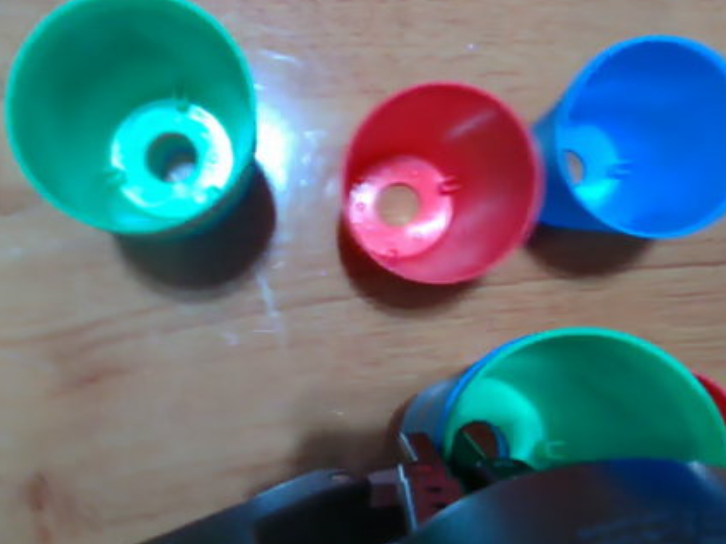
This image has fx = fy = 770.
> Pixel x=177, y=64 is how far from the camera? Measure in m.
0.293 m
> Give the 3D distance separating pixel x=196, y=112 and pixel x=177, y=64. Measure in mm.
33 mm
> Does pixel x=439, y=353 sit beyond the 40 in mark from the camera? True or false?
false
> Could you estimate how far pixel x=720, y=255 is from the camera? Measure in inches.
15.9 in
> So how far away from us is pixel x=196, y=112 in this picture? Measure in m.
0.324 m
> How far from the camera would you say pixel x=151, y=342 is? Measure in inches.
14.6 in
